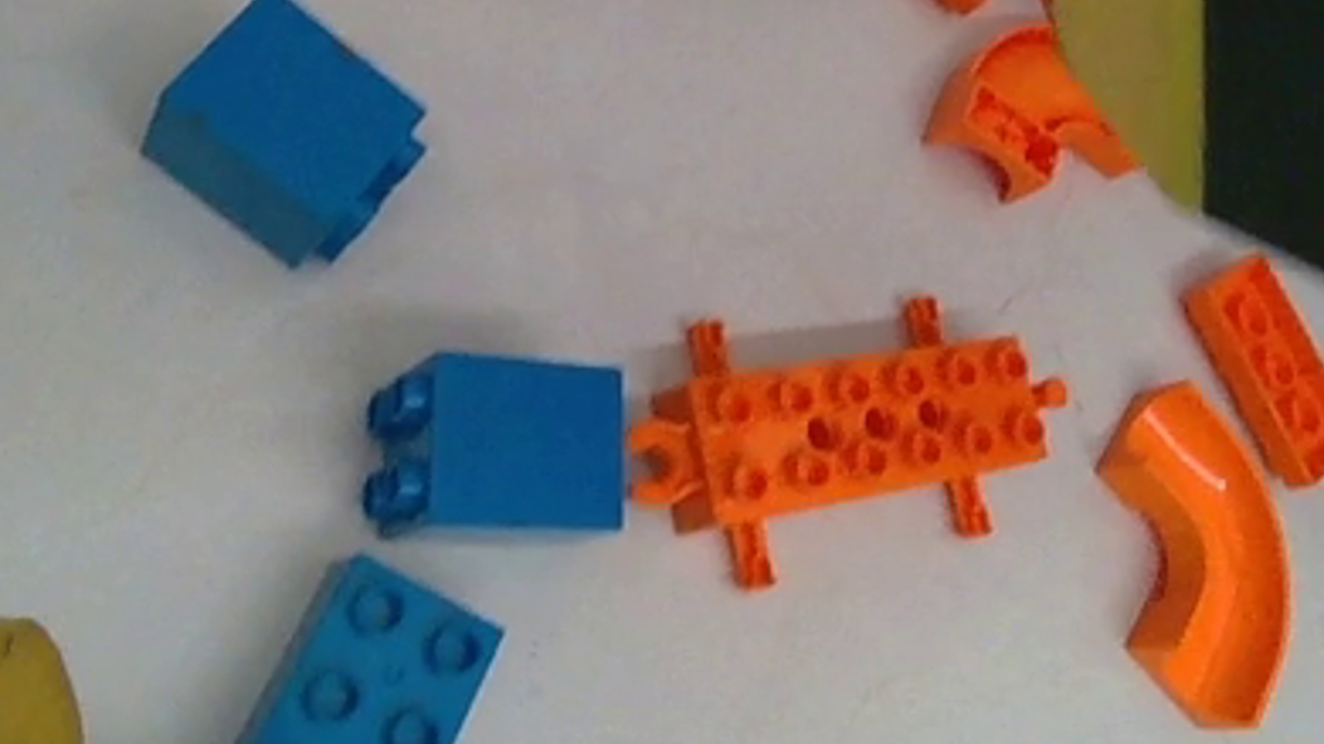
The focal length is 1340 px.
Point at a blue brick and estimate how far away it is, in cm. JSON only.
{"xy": [280, 124], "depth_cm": 24.4}
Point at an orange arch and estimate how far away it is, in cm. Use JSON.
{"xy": [1213, 623], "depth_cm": 34.2}
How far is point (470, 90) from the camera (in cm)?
30.1
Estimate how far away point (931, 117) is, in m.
0.367
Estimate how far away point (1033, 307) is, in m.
0.365
